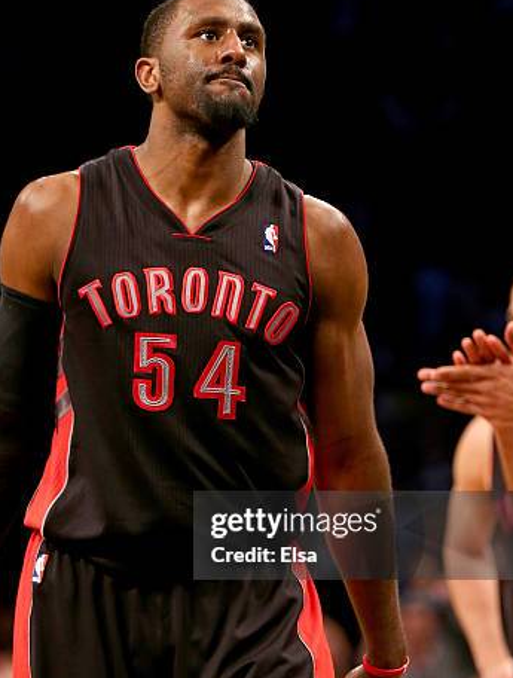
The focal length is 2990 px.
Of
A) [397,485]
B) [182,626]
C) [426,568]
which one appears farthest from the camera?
[397,485]

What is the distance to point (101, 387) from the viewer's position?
527cm

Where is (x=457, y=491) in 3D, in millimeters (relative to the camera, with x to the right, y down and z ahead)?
(640, 486, 9533)

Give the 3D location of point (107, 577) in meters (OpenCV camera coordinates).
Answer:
(-0.26, 0.42, 5.21)

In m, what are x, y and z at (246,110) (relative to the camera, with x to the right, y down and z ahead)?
(-0.02, -0.42, 5.46)

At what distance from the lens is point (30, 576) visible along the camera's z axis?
17.6ft

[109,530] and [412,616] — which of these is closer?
[109,530]

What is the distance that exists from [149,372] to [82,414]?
0.57 feet

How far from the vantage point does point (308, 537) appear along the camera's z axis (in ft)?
18.2

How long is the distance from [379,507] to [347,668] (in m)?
8.97

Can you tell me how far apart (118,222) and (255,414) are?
43cm

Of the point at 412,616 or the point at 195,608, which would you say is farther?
the point at 412,616

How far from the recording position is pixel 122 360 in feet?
17.2

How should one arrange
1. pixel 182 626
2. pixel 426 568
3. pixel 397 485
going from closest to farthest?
pixel 182 626, pixel 426 568, pixel 397 485

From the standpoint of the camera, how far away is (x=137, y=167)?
5.58 metres

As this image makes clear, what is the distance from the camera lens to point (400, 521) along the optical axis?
12662 millimetres

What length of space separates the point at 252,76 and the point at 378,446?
747 millimetres

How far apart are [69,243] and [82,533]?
0.52 meters

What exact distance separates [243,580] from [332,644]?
927 cm

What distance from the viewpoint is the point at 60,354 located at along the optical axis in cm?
545

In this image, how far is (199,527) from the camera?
5163mm

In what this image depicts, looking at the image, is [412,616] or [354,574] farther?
[412,616]

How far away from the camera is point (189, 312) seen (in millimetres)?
5235
